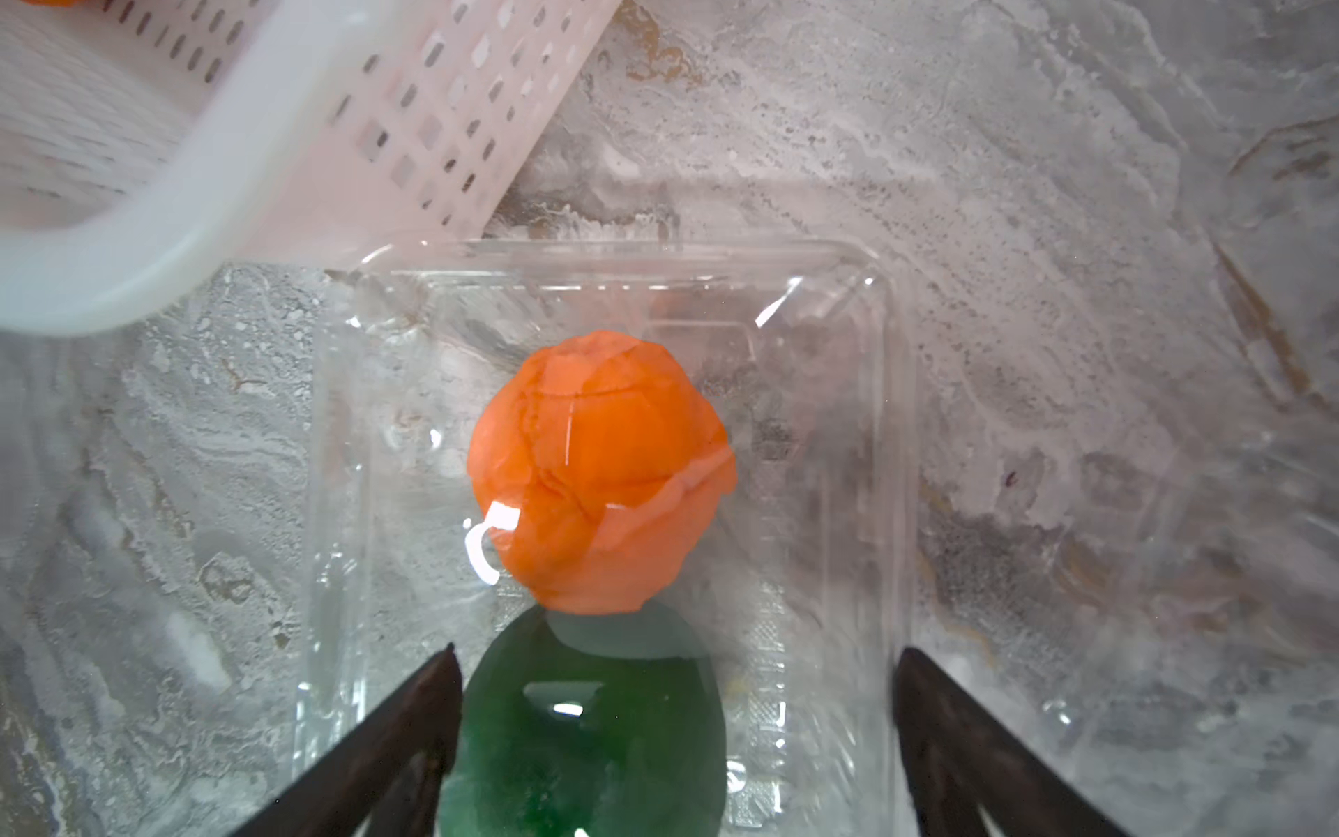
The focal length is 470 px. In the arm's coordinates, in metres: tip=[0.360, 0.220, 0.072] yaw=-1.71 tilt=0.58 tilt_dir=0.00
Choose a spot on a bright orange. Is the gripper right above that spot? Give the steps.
Bright orange: pixel (597, 446)
Where the gripper would land: (688, 596)
Offset right in the picture ≈ -0.017 m
Offset up in the picture ≈ 0.043 m
Picture right, in the arm's axes = (cos(yaw), sin(yaw)) = (cos(-1.71), sin(-1.71)) = (-0.139, -0.990)
Picture up, in the arm's axes = (-sin(yaw), cos(yaw)) = (0.990, -0.139)
Move = offset right × picture right + offset up × picture up = -0.017 × (-0.139, -0.990) + 0.043 × (0.990, -0.139) = (0.045, 0.011) m
Target = tip + move = (0.360, 0.220) + (0.045, 0.011) = (0.405, 0.231) m
Length of the move = √(0.045² + 0.011²) = 0.046 m
Lined up (within 0.02 m)? 0.046 ≥ 0.02, so no
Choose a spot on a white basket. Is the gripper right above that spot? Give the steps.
White basket: pixel (202, 134)
Where the gripper would land: (688, 596)
Offset right in the picture ≈ -0.062 m
Offset up in the picture ≈ 0.080 m
Picture right, in the arm's axes = (cos(yaw), sin(yaw)) = (cos(-1.71), sin(-1.71)) = (-0.139, -0.990)
Picture up, in the arm's axes = (-sin(yaw), cos(yaw)) = (0.990, -0.139)
Move = offset right × picture right + offset up × picture up = -0.062 × (-0.139, -0.990) + 0.080 × (0.990, -0.139) = (0.088, 0.050) m
Target = tip + move = (0.360, 0.220) + (0.088, 0.050) = (0.448, 0.270) m
Length of the move = √(0.088² + 0.050²) = 0.101 m
Lined up (within 0.02 m)? 0.101 ≥ 0.02, so no
